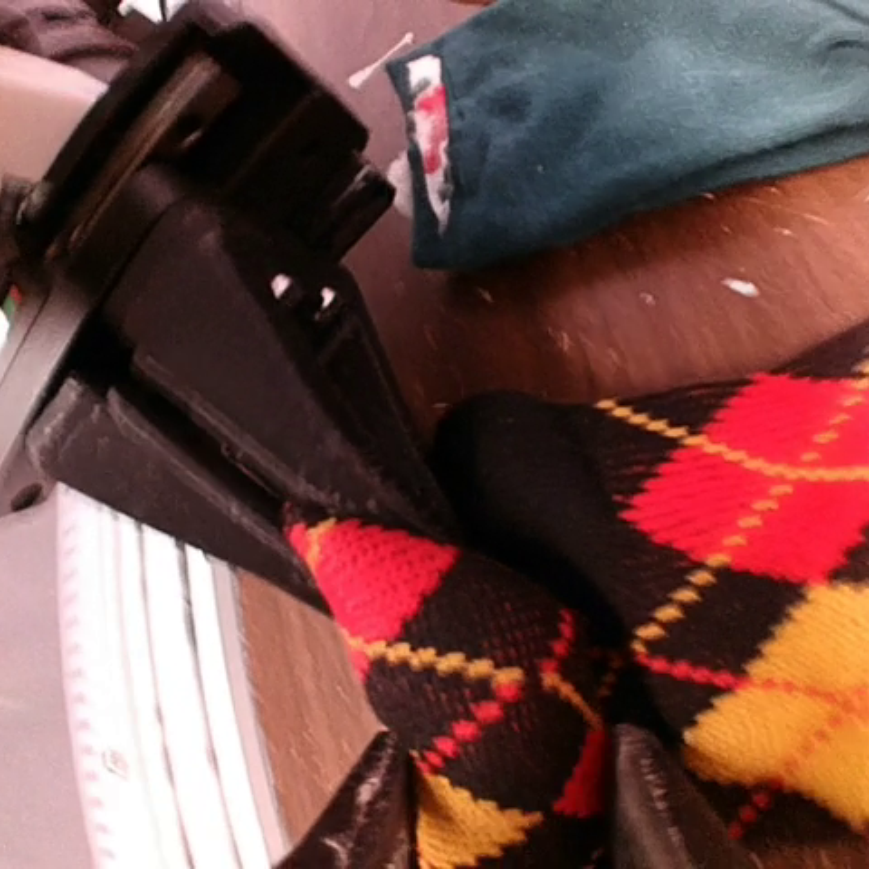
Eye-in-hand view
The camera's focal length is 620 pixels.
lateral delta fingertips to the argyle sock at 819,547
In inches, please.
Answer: right by 1.6
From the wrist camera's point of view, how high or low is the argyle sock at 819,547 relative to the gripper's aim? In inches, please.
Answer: up by 1.7
